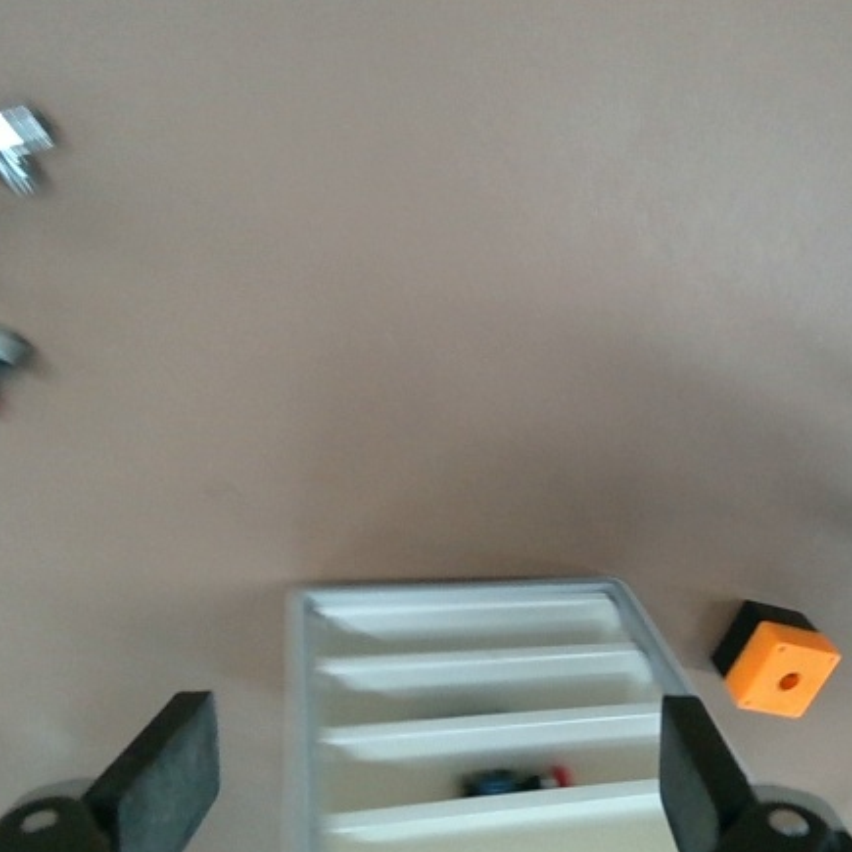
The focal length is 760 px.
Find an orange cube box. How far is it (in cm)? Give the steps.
Location: (774, 659)
Endpoints: (746, 708), (801, 615)
Apparent size = √((801 − 746)² + (708 − 615)²) = 108 px
Actual size ≈ 10.3 cm
Distance = focal length × actual size ÷ apparent size = 760 × 10.3 ÷ 108 = 72.5 cm
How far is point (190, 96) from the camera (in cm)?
45.6
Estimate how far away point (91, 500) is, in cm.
55.9
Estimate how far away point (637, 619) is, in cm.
62.5
